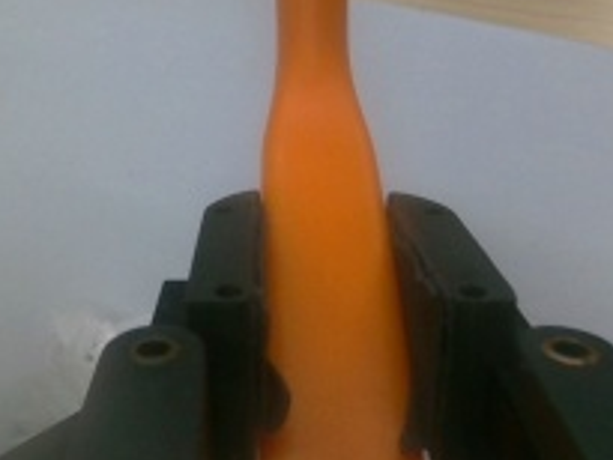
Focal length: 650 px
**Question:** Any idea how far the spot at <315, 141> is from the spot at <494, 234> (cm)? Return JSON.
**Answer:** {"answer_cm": 15.5}

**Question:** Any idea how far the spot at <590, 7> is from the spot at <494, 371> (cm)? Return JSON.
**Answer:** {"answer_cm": 35.2}

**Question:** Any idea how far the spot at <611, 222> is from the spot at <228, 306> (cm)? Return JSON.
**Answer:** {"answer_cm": 19.6}

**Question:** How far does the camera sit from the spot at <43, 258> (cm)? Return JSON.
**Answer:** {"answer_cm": 22.7}

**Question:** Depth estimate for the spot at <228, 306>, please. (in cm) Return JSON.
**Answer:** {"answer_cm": 7.6}

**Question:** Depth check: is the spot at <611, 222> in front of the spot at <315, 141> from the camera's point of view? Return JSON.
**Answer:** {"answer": false}

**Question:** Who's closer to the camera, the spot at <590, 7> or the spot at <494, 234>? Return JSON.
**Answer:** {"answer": "spot at <494, 234>"}

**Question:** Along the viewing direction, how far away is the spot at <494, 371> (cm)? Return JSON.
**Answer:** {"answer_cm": 7.6}

